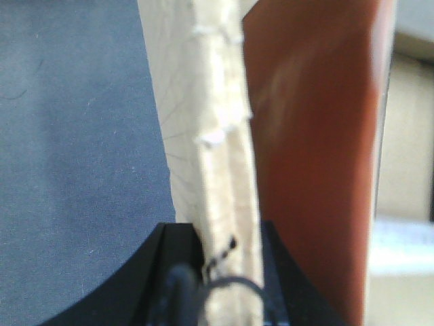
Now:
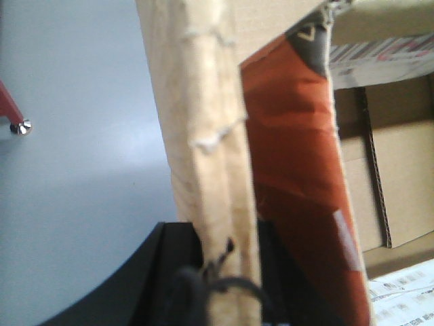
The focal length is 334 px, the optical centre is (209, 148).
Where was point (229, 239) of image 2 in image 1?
[232, 236]
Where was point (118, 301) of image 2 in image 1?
on the gripper
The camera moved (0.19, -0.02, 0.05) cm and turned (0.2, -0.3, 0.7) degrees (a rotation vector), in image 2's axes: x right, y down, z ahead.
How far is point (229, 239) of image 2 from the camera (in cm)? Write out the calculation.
Same point in image 1: (232, 236)
Lens distortion: small
Without the rotation = (232, 236) rotated by (-0.2, 0.3, -0.7) degrees = (235, 237)
Parallax in x = 235 − 229 = 6 px, too small to triangulate
Estimated depth ≈ 8.4 cm
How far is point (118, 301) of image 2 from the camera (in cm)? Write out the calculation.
Same point in image 1: it moves with the camera, so can't triangulate
Estimated depth ≈ 7.3 cm
